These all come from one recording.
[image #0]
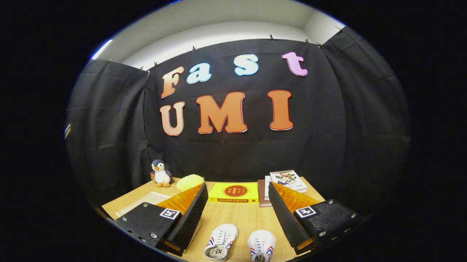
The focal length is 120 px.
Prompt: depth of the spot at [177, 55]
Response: 82.8 centimetres.

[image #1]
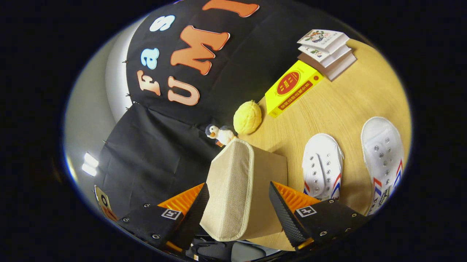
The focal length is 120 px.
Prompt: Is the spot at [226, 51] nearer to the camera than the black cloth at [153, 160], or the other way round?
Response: The spot at [226, 51].

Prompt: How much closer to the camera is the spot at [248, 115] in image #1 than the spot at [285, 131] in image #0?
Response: 23.5 centimetres.

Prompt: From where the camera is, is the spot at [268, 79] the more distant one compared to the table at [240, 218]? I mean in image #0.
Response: Yes.

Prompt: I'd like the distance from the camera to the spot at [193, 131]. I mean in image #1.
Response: 113.8 centimetres.

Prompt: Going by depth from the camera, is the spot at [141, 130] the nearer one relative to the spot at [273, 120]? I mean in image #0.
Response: No.

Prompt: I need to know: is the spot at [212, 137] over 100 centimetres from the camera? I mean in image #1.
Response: No.

